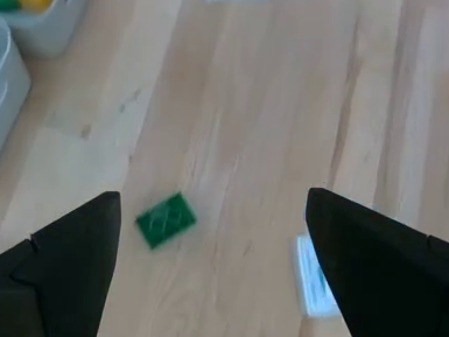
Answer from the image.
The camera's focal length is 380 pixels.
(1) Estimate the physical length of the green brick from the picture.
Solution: 4.7 centimeters
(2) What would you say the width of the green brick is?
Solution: 3.1 centimeters
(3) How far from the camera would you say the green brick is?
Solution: 32.3 centimeters
